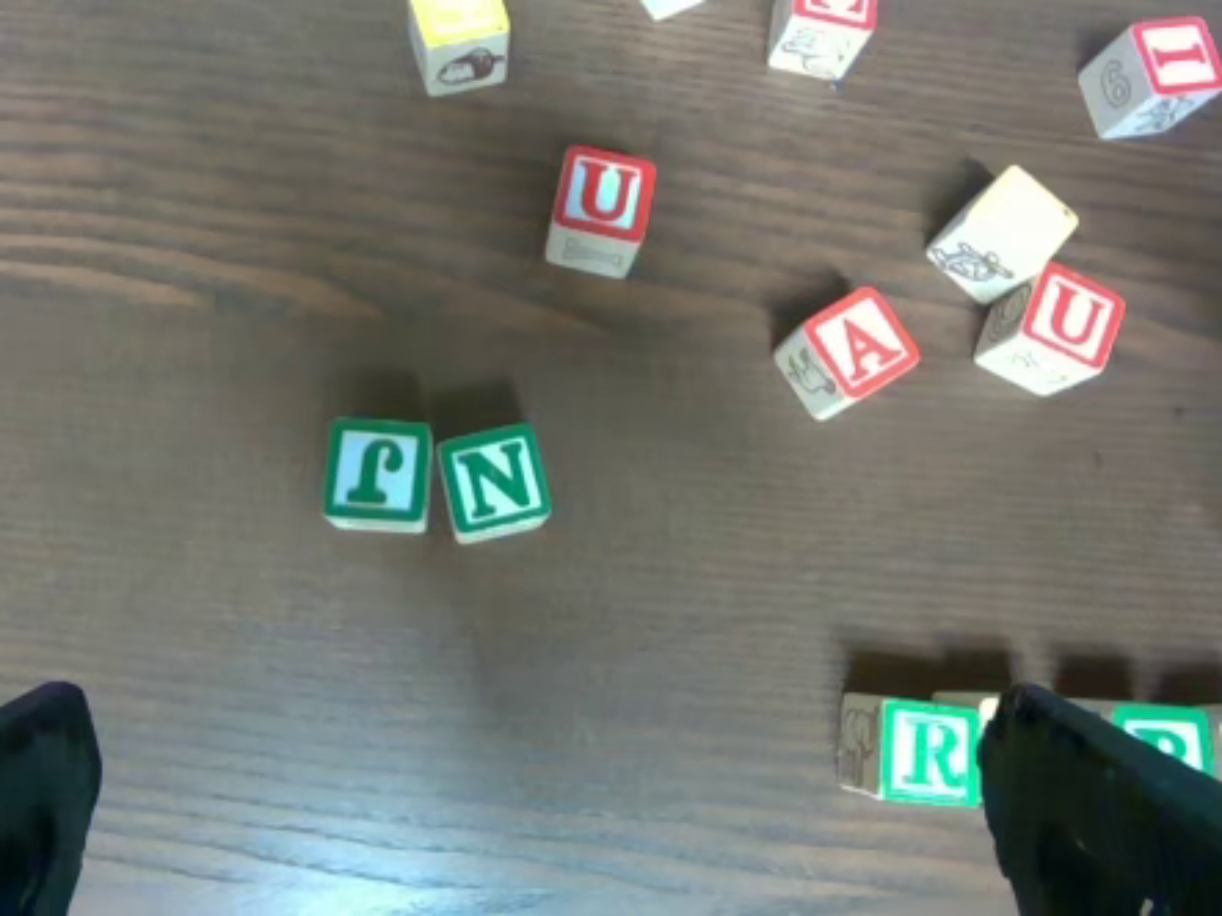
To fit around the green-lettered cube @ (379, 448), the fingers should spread 3.0 centimeters.
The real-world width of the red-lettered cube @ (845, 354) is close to 4.1 centimeters.
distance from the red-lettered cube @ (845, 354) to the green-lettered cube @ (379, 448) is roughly 14.9 centimeters
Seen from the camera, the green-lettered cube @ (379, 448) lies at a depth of 26.8 centimeters.
